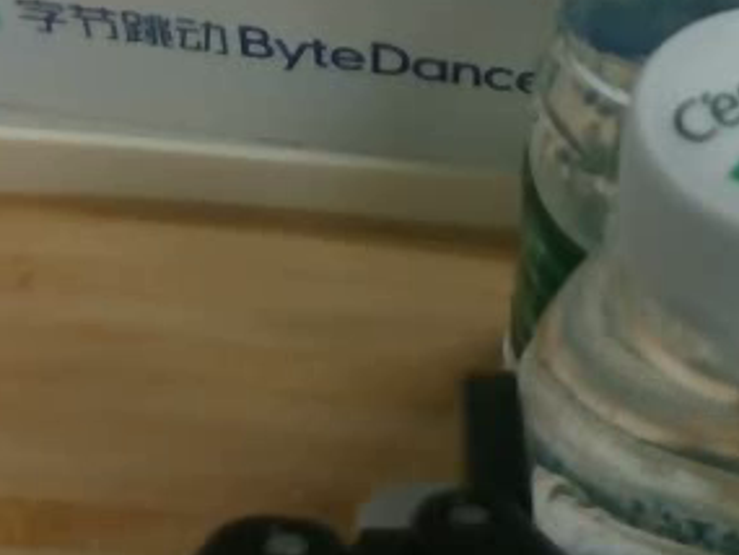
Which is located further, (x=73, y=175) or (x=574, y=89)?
(x=73, y=175)

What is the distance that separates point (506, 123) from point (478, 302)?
0.045 m

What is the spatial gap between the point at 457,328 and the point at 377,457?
0.038m

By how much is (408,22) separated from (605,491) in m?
0.208

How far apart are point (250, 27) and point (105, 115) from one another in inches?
2.38

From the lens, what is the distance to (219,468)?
14.13 inches

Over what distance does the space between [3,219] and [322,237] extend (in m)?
0.079

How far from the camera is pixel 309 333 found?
37.6cm

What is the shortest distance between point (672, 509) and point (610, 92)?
9.9 cm

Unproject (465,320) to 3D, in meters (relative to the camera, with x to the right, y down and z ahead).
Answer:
(0.023, 0.010, 0.377)

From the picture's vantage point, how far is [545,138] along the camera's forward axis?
0.272 metres

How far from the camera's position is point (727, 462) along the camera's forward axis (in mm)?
158

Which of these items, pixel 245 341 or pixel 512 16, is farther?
pixel 245 341

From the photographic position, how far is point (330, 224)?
0.391 metres

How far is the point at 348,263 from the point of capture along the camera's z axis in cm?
38.5

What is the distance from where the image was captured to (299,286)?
38.2 cm

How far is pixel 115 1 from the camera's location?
370mm

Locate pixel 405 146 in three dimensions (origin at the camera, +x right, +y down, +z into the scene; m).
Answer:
(0.009, -0.034, 0.400)

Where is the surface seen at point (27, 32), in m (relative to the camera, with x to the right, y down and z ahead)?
(-0.084, -0.060, 0.387)

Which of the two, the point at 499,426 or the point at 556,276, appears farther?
the point at 556,276

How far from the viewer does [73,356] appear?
374 millimetres

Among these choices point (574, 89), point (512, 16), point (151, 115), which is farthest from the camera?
point (151, 115)

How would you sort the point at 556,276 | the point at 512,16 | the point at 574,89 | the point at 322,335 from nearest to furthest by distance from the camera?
1. the point at 574,89
2. the point at 556,276
3. the point at 512,16
4. the point at 322,335
